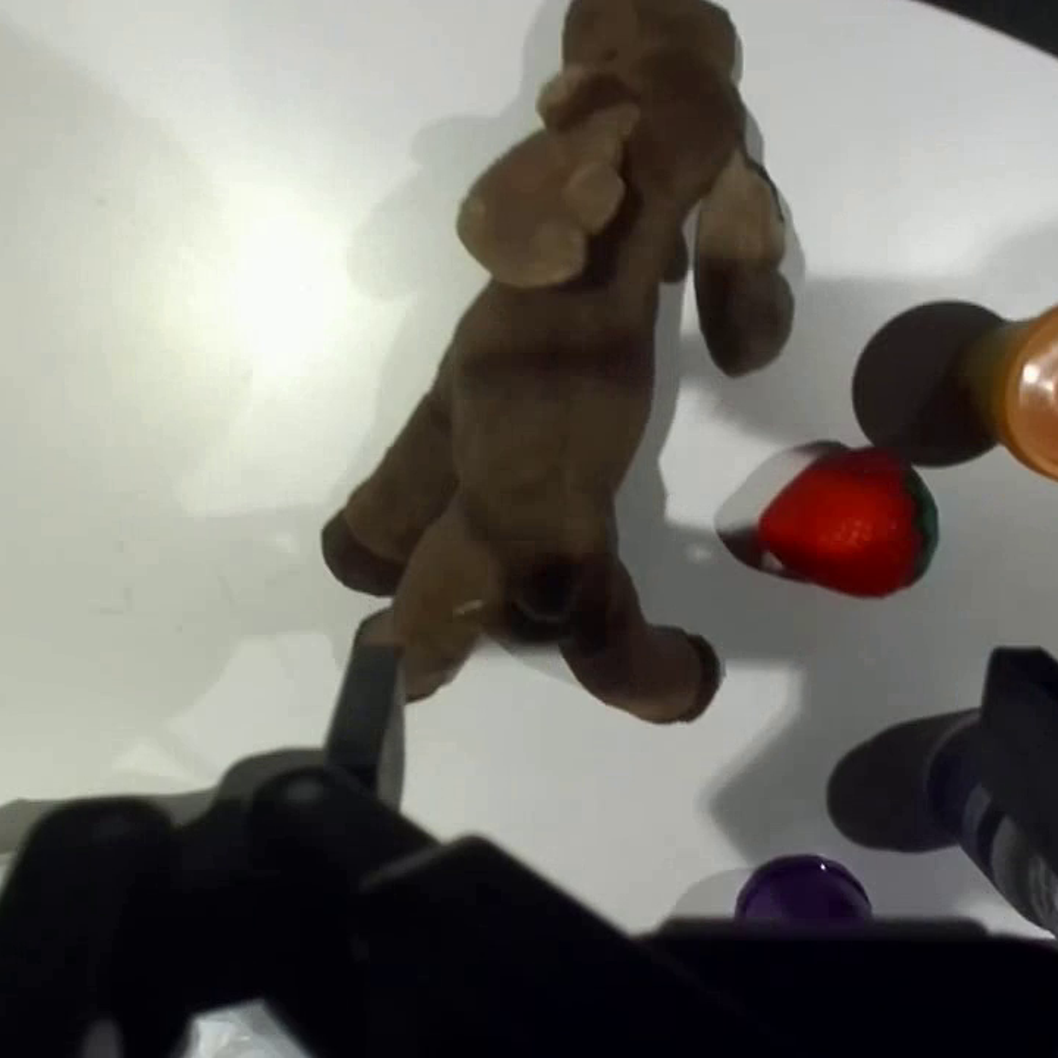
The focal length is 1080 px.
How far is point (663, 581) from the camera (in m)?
0.35
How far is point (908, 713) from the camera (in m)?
0.36
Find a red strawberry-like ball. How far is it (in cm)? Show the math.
Pixel: (850, 523)
Opposite edges: (800, 471), (912, 582)
Size in the image = √((912 - 800)² + (582 - 471)²) = 158 px
True size ≈ 4.5 cm
Distance = focal length × true size / size in the image = 1080 × 4.5 / 158 = 30.8 cm
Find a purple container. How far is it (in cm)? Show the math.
Pixel: (804, 891)
Opposite edges: (742, 889), (863, 889)
Size in the image = 863 - 742 = 121 px
True size ≈ 3.9 cm
Distance = focal length × true size / size in the image = 1080 × 3.9 / 121 = 34.8 cm
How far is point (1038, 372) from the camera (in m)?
0.29
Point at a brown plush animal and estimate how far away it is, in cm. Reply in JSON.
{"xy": [470, 534], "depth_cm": 26.7}
